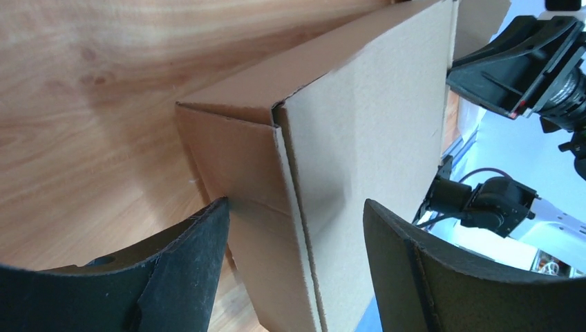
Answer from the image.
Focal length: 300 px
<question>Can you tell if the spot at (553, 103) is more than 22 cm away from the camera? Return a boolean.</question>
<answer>True</answer>
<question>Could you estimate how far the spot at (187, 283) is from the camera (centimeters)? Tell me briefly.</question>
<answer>Estimated at 9.3 cm.</answer>
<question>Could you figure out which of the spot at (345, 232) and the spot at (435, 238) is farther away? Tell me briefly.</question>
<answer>The spot at (345, 232) is further away.</answer>
